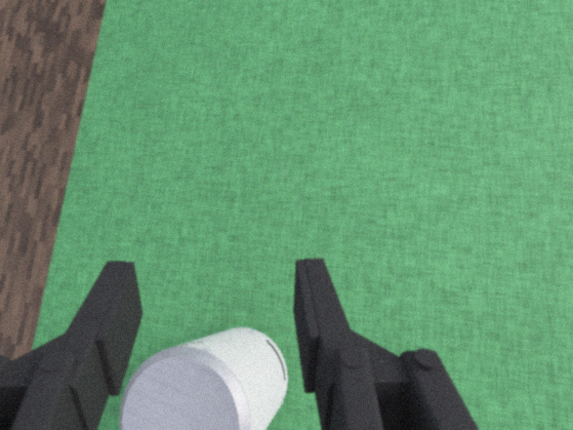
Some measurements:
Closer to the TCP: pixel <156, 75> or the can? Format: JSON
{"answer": "can"}
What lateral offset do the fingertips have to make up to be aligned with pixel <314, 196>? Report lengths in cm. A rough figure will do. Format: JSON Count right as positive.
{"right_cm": 6}
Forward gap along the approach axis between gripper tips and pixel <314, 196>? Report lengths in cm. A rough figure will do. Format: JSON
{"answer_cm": 19}
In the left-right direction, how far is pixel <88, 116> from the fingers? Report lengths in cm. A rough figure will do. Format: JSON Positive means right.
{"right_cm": -14}
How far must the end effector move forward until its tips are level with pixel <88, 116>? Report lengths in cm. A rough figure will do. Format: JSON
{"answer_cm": 29}
